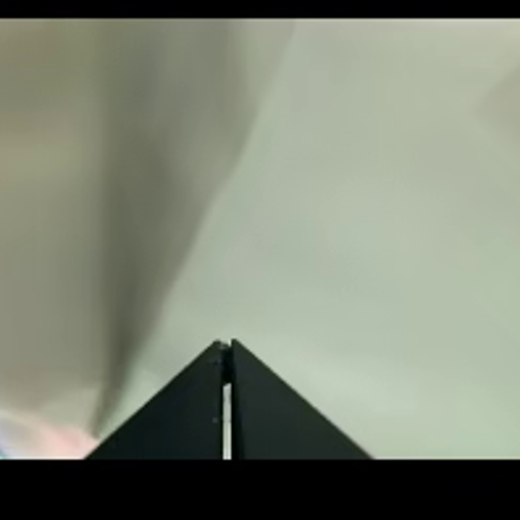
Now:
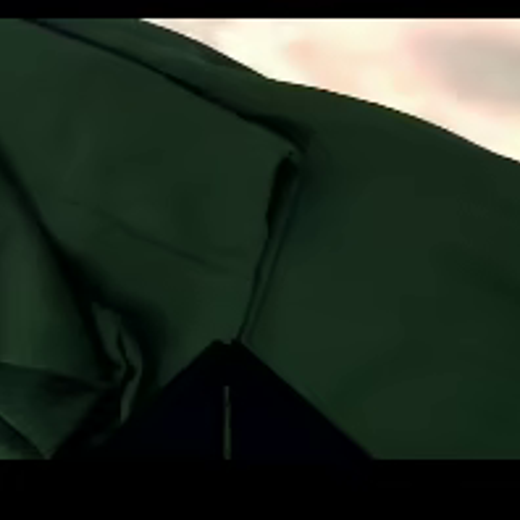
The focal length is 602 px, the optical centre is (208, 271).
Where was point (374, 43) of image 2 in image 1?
out of view
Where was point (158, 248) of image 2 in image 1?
out of view
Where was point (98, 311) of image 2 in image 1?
out of view
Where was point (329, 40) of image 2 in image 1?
out of view
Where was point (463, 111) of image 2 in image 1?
out of view
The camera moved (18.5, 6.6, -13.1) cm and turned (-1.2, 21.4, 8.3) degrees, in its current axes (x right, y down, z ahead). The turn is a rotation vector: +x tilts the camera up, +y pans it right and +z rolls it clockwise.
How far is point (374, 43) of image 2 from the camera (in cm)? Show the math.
In image 1: out of view, so can't triangulate
Estimated depth: about 29.6 cm
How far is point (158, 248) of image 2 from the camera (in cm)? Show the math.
In image 1: out of view, so can't triangulate
Estimated depth: about 34.9 cm
